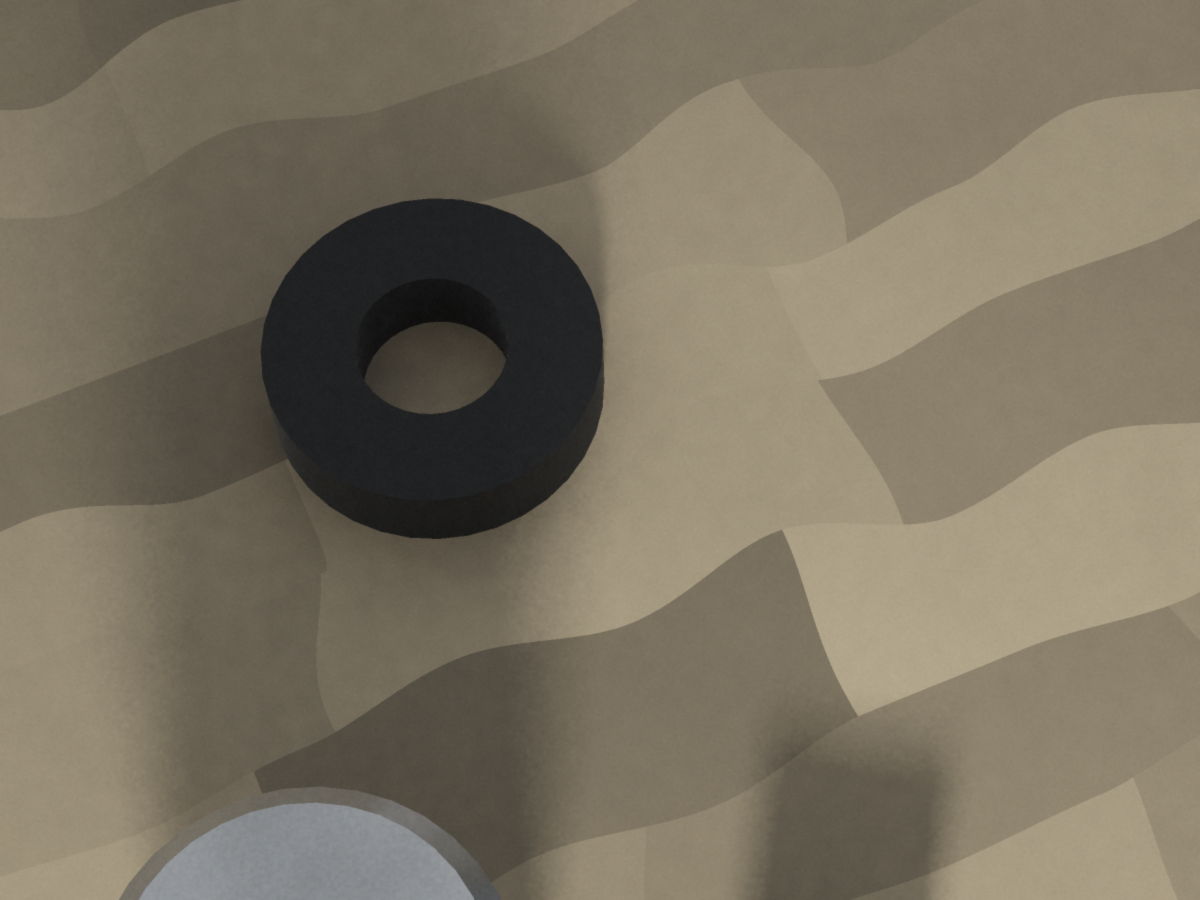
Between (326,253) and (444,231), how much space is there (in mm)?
25

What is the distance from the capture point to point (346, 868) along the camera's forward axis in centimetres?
43.5

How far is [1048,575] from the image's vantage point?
58.7 cm

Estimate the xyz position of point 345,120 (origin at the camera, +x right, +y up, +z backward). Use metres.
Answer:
(-0.057, 0.074, -0.639)

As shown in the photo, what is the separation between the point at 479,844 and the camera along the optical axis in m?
0.564

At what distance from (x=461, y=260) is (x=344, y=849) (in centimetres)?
19.3

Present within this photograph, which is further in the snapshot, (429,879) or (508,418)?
(508,418)

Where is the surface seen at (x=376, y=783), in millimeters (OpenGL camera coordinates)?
(-45, -67, -570)

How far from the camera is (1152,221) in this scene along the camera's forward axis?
624 mm

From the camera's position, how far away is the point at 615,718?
22.64 inches

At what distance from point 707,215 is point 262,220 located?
9.8cm

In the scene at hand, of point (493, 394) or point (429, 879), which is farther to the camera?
point (493, 394)

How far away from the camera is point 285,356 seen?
591mm

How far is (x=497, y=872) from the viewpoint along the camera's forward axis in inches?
22.09

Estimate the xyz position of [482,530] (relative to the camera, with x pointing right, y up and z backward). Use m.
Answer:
(-0.025, -0.017, -0.593)

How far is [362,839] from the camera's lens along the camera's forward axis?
17.21 inches

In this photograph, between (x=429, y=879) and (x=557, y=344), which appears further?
(x=557, y=344)

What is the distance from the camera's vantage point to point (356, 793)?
44.4cm

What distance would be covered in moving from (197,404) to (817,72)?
159 mm

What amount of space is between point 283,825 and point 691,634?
0.527ft
